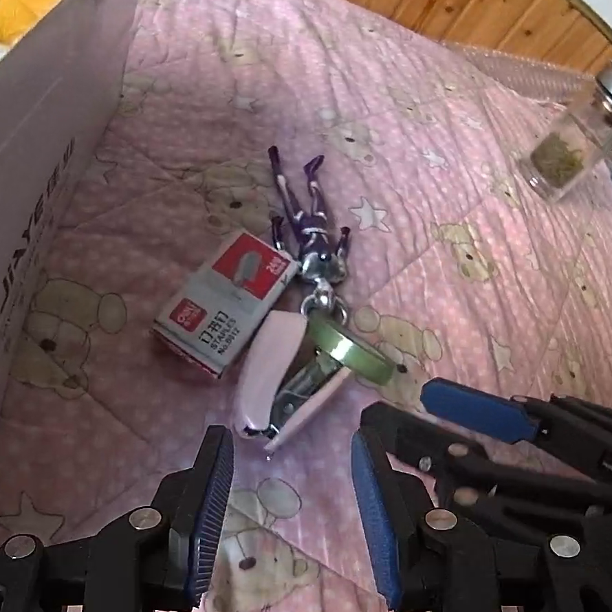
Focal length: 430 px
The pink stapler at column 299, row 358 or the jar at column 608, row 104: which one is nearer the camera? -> the pink stapler
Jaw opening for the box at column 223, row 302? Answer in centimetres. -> 3.9 centimetres
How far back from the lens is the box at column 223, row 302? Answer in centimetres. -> 18.6 centimetres
